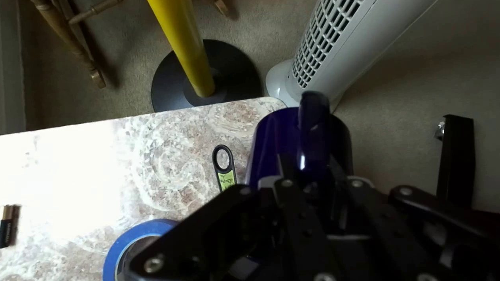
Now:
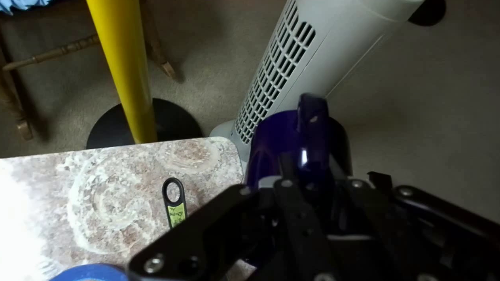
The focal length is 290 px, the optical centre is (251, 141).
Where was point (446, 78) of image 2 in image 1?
out of view
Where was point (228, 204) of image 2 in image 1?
on the gripper
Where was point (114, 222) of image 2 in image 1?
[173, 183]
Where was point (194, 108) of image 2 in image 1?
[250, 47]
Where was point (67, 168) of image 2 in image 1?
[127, 132]
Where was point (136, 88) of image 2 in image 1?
[187, 39]
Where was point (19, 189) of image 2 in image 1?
[91, 153]
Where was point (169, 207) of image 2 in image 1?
[219, 174]
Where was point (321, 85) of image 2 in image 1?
[392, 25]
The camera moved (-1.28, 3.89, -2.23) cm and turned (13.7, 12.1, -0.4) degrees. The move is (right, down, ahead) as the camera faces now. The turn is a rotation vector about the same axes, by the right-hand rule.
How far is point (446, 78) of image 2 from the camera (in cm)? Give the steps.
Match in image 1: out of view, so can't triangulate
Depth ≈ 139.4 cm
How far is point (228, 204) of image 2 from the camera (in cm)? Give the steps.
Match in image 1: it moves with the camera, so can't triangulate
Depth ≈ 11.0 cm
